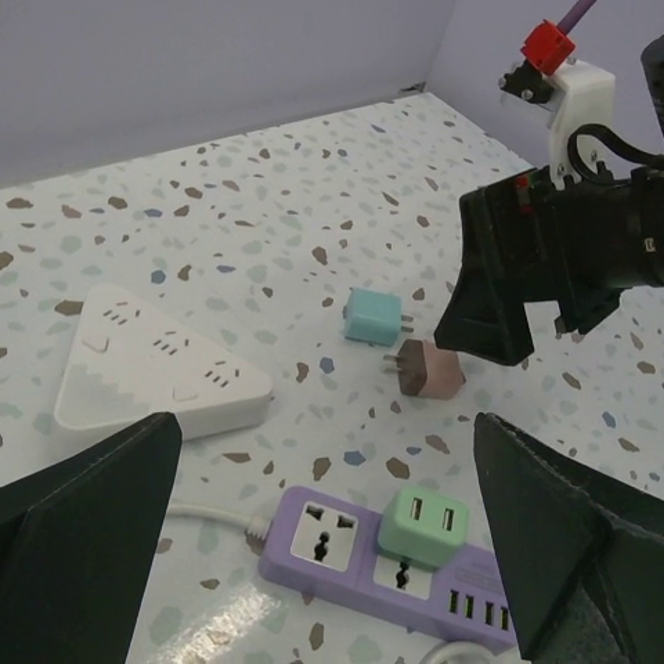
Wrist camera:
**The camera defines the axes x forward, y right, z down. What's the position of the green plug relative to it in centimetres?**
28.1, 3.6, 9.9

